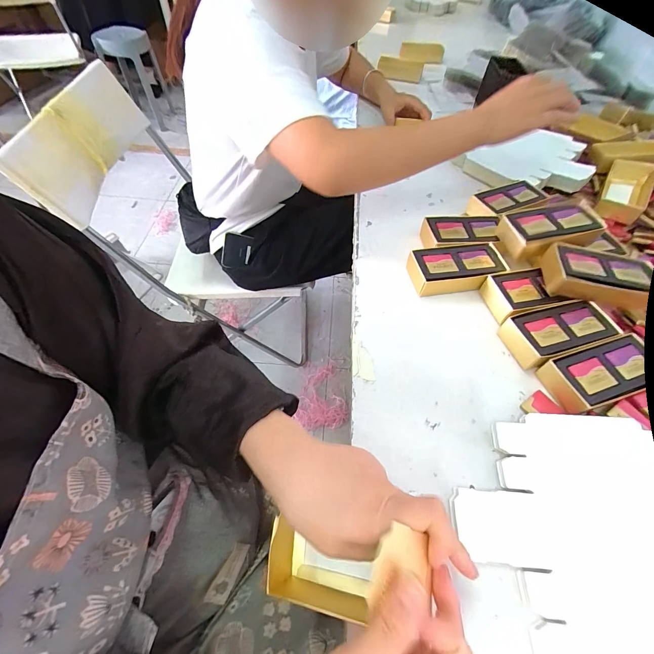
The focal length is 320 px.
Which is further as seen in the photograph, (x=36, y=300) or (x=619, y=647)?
(x=619, y=647)

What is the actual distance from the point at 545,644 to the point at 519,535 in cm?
6.5

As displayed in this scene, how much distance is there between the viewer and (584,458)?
0.291 m

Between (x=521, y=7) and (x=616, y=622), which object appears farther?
(x=521, y=7)

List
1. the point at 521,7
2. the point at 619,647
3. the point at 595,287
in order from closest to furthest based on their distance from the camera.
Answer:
1. the point at 619,647
2. the point at 595,287
3. the point at 521,7

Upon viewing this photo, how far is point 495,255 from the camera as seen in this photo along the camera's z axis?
418 mm

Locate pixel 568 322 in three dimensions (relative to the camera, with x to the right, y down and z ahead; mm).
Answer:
(273, -5, 359)

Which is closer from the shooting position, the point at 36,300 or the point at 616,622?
the point at 36,300

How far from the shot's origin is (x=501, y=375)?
0.353 m

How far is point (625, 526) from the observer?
0.883ft

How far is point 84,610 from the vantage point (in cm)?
20.4

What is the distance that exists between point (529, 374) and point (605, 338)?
90mm

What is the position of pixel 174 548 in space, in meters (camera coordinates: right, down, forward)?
(-0.139, 0.203, 0.290)

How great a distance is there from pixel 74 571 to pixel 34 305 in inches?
6.96

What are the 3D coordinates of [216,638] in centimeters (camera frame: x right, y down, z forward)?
(-10.2, 29.0, 29.5)

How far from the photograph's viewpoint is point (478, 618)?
0.234m

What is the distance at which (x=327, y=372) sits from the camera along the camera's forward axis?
113.7cm

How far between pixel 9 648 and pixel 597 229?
629mm

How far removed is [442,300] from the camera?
415 millimetres

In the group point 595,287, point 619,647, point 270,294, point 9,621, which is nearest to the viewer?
point 9,621

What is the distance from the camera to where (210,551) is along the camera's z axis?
305 millimetres

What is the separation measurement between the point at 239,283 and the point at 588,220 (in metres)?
0.671

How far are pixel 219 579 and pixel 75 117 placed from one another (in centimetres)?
92.4
